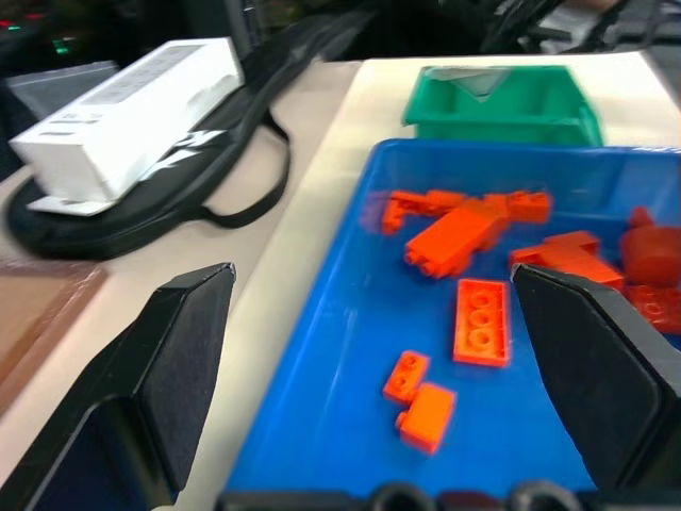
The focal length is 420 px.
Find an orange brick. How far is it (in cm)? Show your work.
Location: (421, 425)
Edge pixels: (413, 445), (436, 387)
Apparent size = √((436 − 413)² + (445 − 387)²) = 62 px
Actual size ≈ 3.1 cm
Depth = focal length × actual size / apparent size = 420 × 3.1 / 62 = 21.0 cm
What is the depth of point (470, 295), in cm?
26.7
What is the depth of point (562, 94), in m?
0.401
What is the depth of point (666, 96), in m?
0.465
